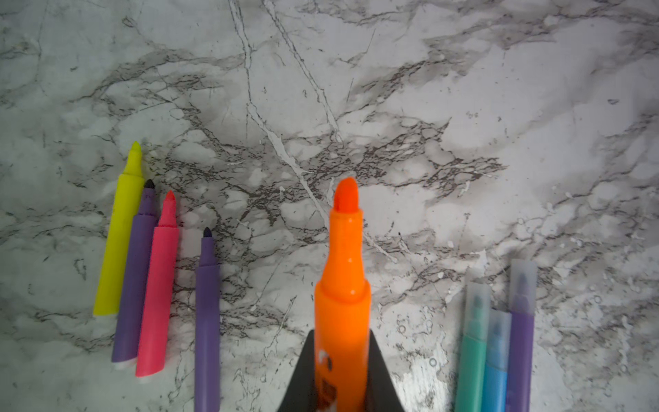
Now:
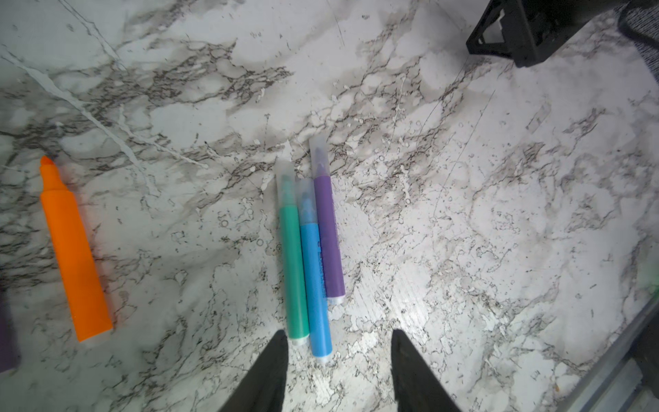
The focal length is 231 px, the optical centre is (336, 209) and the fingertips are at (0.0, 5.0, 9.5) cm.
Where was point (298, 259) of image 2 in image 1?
[478, 407]
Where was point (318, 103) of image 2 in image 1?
[528, 209]
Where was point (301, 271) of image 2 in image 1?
out of view
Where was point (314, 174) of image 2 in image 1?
[512, 304]
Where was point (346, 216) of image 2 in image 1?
[536, 363]
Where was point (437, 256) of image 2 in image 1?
out of view
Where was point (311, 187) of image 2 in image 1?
[508, 323]
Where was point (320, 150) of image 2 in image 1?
[527, 278]
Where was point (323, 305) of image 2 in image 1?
out of view
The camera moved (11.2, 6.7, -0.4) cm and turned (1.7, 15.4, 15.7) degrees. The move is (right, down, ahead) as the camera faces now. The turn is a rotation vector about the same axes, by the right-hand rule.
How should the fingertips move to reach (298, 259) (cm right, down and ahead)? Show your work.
In image 1: (478, 407)
Lens distortion: small
Without the rotation = (478, 407) rotated by (-1.7, -15.4, -15.7) degrees = (447, 357)
Shift in x = 447 - 298 = 149 px
Pixels from centre = 447 - 336 = 111 px
Depth = (focal length · move right - pixels from centre · move ahead) / shift = (231 · 11.2 - 111 · (-0.4)) / 149 = (2587.2 - (-44.4)) / 149 = 2631.6 / 149 = 17.7 cm
Right of the camera ≈ -3.0 cm
Down from the camera ≈ 3.6 cm
Offset = (right, down, depth) - fingertips = (-3.0, 3.6, 17.7) - (0.0, 5.0, 9.5) = (-3.0, -1.4, 8.2) cm
If I closed now, would that point be between the fingertips? no
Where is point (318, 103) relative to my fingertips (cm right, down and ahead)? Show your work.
In image 1: (528, 209)
Lens distortion: small
Without the rotation = (528, 209) rotated by (-1.7, -15.4, -15.7) degrees = (436, 179)
Shift in x = 436 - 318 = 118 px
Pixels from centre = 436 - 336 = 100 px
Depth = (focal length · move right - pixels from centre · move ahead) / shift = (231 · 11.2 - 100 · (-0.4)) / 118 = (2587.2 - (-40)) / 118 = 2627.2 / 118 = 22.3 cm
Right of the camera ≈ -1.8 cm
Down from the camera ≈ -9.7 cm
Offset = (right, down, depth) - fingertips = (-1.8, -9.7, 22.3) - (0.0, 5.0, 9.5) = (-1.8, -14.7, 12.8) cm
If I closed now, would that point be between the fingertips? no
